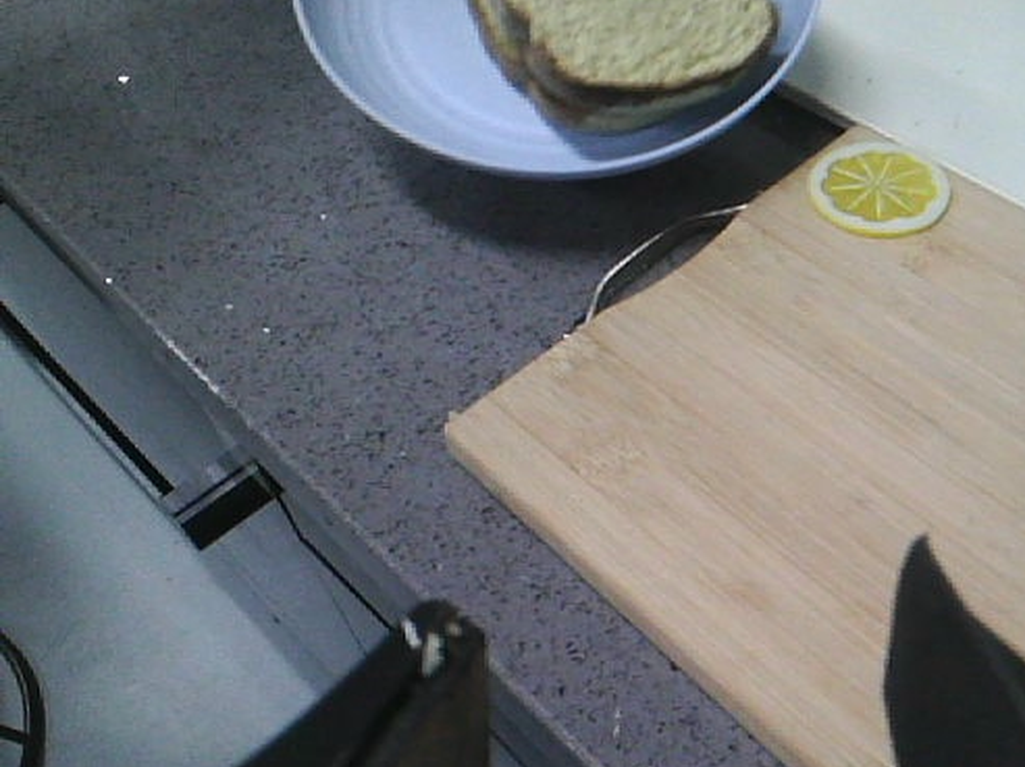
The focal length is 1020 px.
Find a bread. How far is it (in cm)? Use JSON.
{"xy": [620, 17], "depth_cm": 40.9}
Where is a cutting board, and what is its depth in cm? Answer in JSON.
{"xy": [737, 447], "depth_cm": 34.9}
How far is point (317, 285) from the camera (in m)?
0.423
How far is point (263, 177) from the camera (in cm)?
46.6
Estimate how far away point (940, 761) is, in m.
0.096
